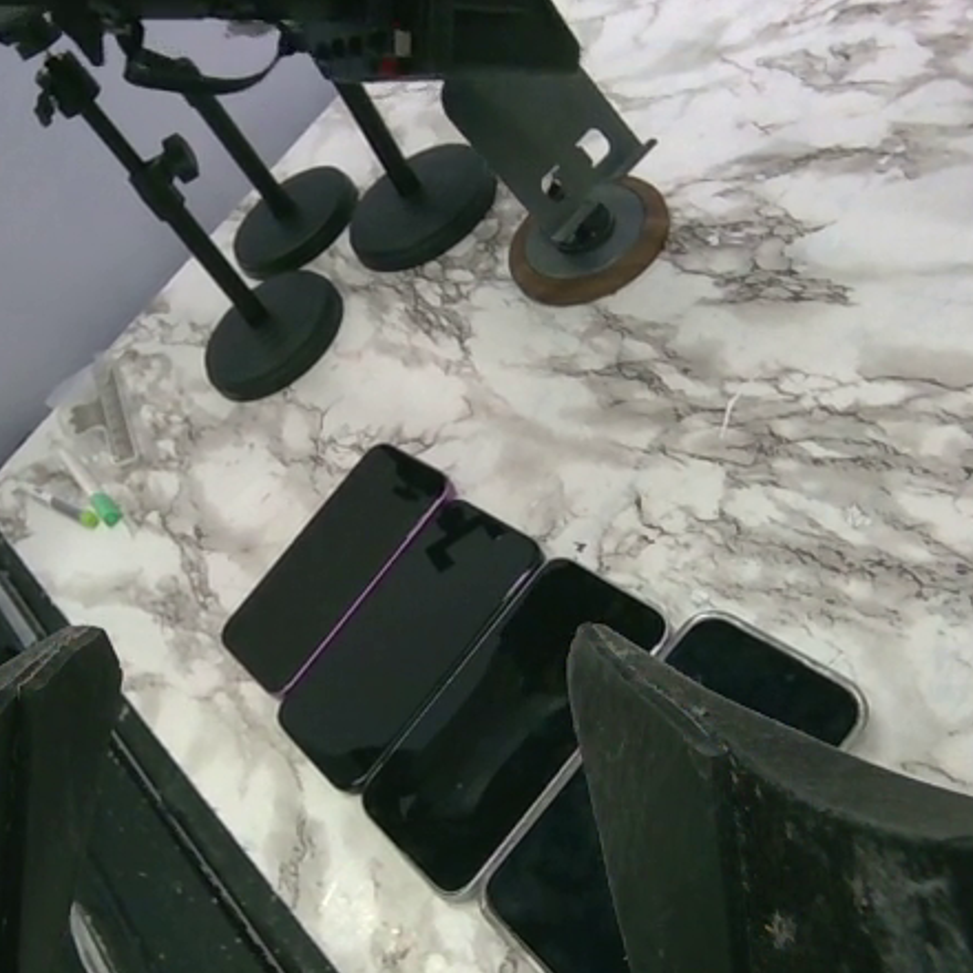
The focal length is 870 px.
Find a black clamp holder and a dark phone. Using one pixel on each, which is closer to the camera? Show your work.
Black clamp holder: pixel (279, 328), depth ≈ 60.7 cm
Dark phone: pixel (489, 741), depth ≈ 36.8 cm
Compare the depths: 36.8 < 60.7
Answer: dark phone
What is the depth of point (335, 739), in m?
0.41
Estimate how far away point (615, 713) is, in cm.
12.0
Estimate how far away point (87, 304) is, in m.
0.80
